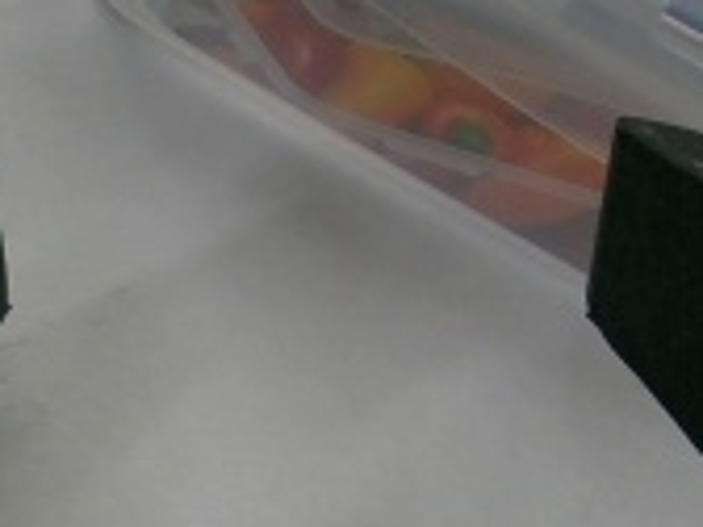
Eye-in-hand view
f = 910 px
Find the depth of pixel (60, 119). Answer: Somewhere near 143 millimetres.
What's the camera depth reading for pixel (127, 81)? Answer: It's 152 millimetres away.
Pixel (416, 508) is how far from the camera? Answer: About 139 millimetres.
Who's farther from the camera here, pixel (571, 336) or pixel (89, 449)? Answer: Pixel (571, 336), I'd say.
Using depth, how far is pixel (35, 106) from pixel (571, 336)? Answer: Just about 99 millimetres.
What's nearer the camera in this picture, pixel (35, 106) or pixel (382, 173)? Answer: That would be pixel (35, 106).
